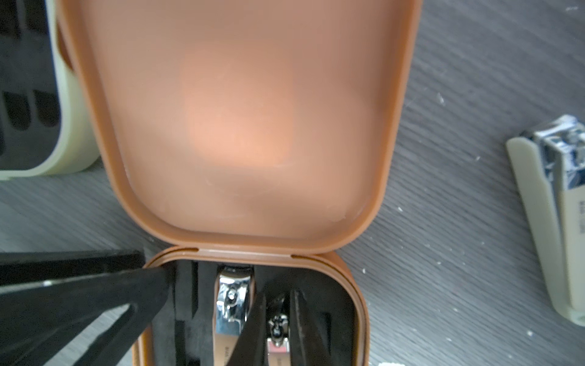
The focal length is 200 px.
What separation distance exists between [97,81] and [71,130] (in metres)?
0.03

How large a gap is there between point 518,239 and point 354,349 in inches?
3.46

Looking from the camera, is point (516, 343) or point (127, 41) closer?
point (127, 41)

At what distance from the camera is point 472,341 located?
101 millimetres

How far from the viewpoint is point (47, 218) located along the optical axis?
0.380ft

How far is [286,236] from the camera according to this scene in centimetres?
8.2

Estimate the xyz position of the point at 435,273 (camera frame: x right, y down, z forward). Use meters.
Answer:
(0.073, 0.040, 0.099)

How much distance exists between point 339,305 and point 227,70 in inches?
3.81

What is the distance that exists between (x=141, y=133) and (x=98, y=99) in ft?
0.05

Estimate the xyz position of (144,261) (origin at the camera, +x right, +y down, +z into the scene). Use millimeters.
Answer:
(-75, 38, 109)

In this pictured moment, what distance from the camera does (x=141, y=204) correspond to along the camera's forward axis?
8.5 centimetres

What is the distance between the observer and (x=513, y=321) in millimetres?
98

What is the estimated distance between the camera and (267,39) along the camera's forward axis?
0.221 feet

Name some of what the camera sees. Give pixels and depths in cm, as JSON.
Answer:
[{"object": "open brown rounded-square plastic case", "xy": [240, 126], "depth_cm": 7.5}, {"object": "grey worktop", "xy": [458, 79], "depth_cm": 8.8}, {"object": "small shiny metal nail clipper", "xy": [276, 328], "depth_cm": 8.7}, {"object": "bigger silver clipper", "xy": [234, 300], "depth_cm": 8.9}]

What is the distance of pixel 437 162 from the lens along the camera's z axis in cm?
9.3

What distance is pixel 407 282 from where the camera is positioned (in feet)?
0.33

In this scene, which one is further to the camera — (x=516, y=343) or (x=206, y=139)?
(x=516, y=343)
